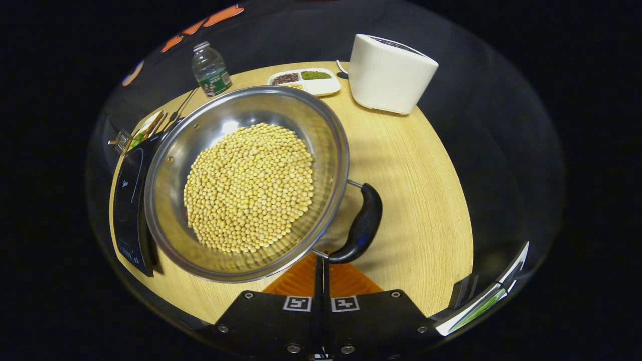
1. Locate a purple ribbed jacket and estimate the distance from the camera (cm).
This image doesn't seem to have a purple ribbed jacket in it.
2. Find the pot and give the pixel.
(246,185)
